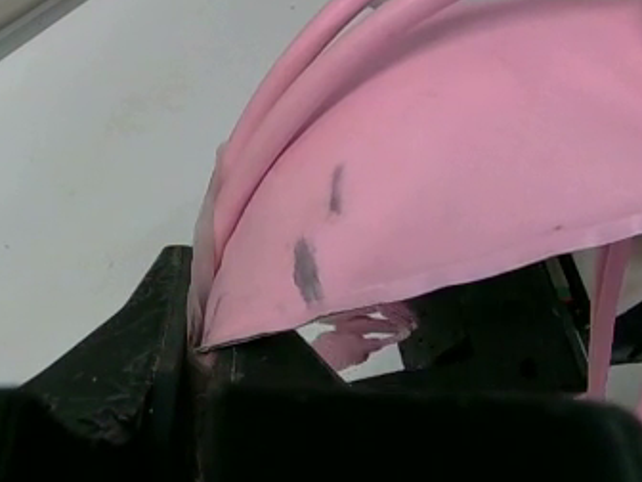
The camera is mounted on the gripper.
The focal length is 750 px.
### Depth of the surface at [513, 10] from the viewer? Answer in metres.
0.107 m.

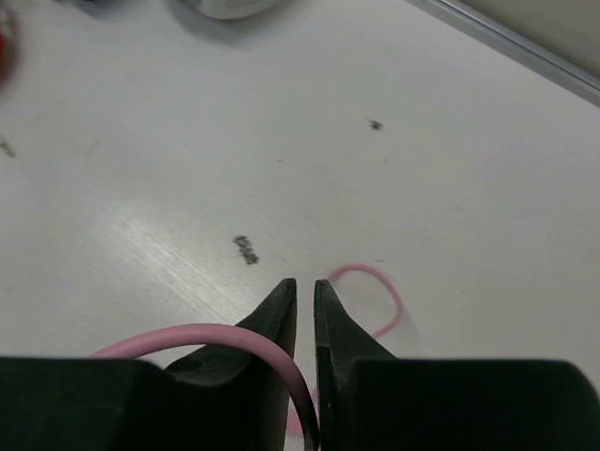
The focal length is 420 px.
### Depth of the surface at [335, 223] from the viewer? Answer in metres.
0.367 m.

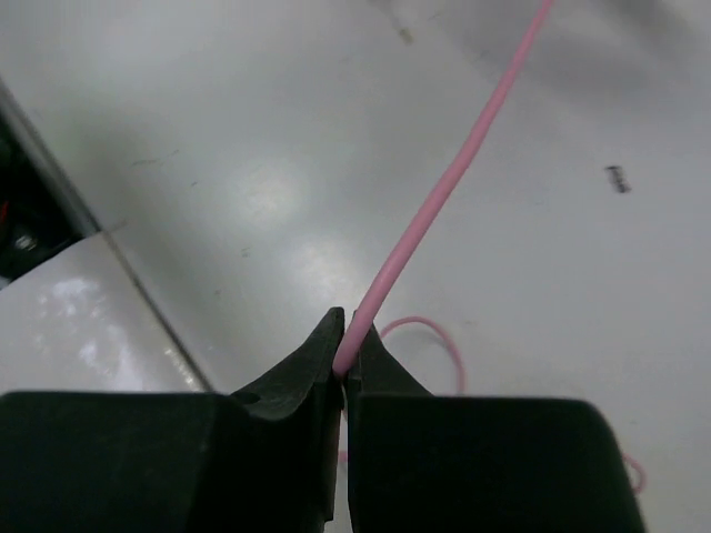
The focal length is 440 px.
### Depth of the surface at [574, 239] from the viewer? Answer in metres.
0.376 m.

